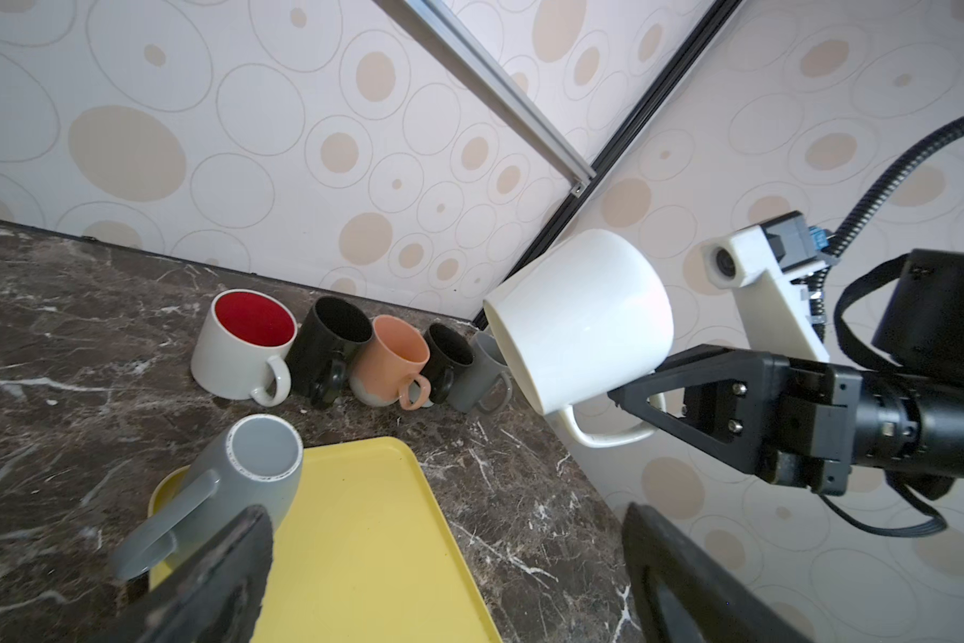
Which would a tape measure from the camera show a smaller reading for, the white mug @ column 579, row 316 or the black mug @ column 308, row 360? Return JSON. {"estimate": "the white mug"}
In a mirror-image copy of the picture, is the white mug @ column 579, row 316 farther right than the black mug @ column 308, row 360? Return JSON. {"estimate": "no"}
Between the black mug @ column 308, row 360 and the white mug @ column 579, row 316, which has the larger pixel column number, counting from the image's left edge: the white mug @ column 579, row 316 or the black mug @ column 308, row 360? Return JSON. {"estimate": "the white mug"}
